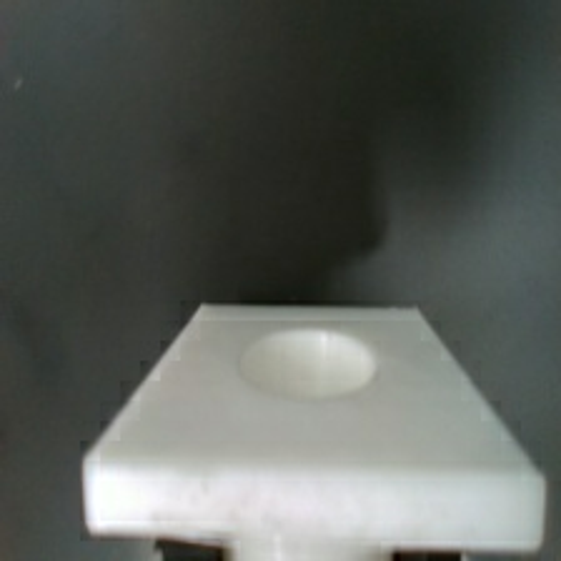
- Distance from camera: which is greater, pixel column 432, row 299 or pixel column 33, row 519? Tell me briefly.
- Pixel column 33, row 519.
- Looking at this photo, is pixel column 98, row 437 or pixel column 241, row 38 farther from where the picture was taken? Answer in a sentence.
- Pixel column 98, row 437 is the more distant one.
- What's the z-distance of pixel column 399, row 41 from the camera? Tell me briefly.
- Close to 4.0 inches.
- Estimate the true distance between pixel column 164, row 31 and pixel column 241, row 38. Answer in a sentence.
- The distance is about 0.8 inches.
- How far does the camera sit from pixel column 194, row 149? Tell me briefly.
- 4.3 inches, roughly.
